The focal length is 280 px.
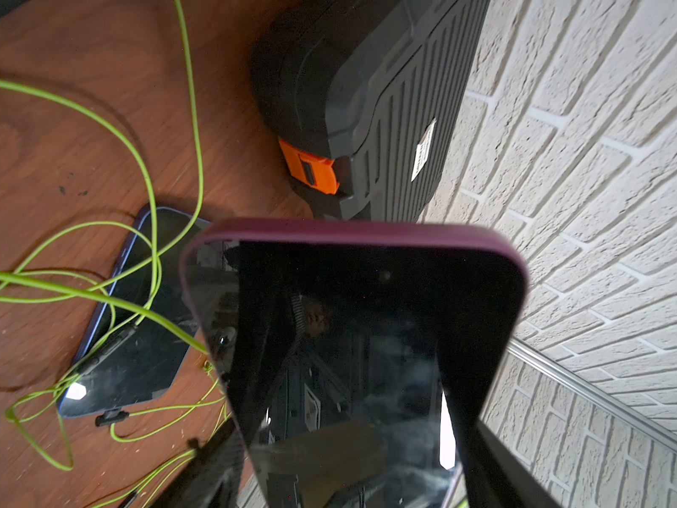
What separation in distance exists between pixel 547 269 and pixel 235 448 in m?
0.636

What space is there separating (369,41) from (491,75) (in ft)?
1.039

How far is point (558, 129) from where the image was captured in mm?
375

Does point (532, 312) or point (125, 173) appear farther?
point (532, 312)

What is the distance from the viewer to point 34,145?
13.1cm

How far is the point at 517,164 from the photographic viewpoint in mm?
443

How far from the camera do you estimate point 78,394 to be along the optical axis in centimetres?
19.2

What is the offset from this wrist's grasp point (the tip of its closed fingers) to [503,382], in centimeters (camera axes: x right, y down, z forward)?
(44.0, 27.2, 63.9)

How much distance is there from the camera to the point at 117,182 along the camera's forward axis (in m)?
0.164

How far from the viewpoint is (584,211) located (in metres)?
0.421

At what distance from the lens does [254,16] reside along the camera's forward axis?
0.184 m

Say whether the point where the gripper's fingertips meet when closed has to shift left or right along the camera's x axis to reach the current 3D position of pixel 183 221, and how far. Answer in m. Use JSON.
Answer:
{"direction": "left", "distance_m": 0.110}

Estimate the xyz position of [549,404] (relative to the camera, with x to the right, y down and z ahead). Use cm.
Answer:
(55.2, 36.7, 69.9)

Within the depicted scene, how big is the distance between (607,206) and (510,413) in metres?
0.546

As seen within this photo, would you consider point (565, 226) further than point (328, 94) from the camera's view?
Yes

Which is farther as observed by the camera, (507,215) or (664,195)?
(507,215)

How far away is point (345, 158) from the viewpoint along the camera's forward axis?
20.4cm

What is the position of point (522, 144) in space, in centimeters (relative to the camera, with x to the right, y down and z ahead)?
(28.0, -15.4, 41.8)

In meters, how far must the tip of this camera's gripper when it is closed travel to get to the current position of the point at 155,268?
0.169

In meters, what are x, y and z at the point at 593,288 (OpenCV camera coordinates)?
(0.476, 0.060, 0.502)

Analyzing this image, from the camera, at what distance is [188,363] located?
287mm

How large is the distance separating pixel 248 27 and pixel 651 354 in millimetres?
808

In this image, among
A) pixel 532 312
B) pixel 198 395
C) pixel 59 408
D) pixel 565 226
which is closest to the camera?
pixel 59 408

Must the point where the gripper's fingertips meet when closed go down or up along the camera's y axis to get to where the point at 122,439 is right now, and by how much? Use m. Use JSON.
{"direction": "down", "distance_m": 0.100}

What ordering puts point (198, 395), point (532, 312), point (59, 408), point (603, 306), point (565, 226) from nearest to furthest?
point (59, 408) < point (198, 395) < point (565, 226) < point (603, 306) < point (532, 312)

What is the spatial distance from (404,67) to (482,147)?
32.6 cm

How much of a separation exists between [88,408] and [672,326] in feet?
2.570
